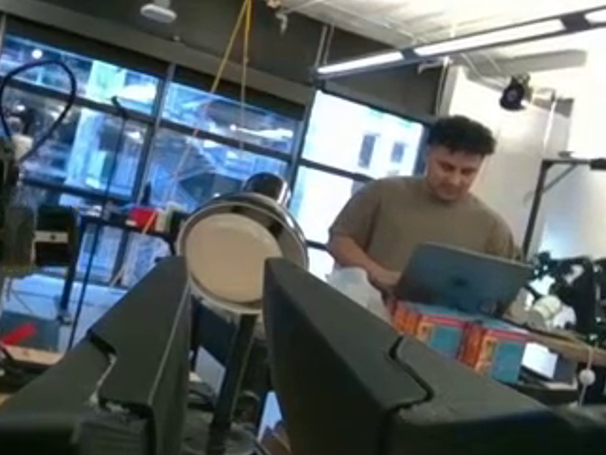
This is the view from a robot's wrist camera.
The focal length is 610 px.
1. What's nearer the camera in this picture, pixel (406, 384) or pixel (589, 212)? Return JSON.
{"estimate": "pixel (406, 384)"}
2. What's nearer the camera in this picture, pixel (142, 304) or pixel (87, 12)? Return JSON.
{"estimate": "pixel (142, 304)"}
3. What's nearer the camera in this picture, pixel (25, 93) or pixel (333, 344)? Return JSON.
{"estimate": "pixel (333, 344)"}
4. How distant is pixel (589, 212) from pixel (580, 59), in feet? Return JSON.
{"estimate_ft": 3.5}
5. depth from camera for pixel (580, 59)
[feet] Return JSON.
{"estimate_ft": 15.3}
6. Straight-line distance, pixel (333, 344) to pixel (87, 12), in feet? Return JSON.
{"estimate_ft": 16.1}
